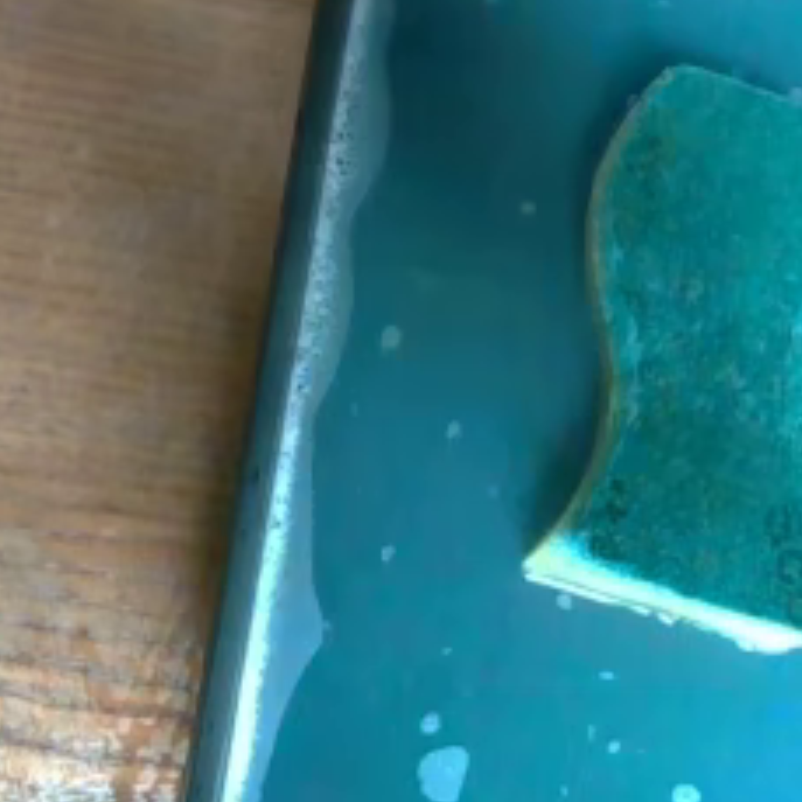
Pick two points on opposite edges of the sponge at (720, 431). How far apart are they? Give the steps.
Actual span ≈ 11.7 cm
Opposite edges: (688, 616), (780, 99)
Span in pixels = √((780 − 688)² + (616 − 99)²) = 525 px
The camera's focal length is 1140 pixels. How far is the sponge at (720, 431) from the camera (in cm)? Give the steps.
Distance = focal length × actual span ÷ span in pixels = 1140 × 11.7 ÷ 525 = 25.4 cm
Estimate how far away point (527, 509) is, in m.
0.26
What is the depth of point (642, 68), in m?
0.27
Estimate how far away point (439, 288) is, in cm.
26.1
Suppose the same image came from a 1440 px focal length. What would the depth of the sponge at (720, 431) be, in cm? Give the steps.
Distance = focal length × actual span ÷ span in pixels = 1440 × 11.7 ÷ 525 = 32.1 cm
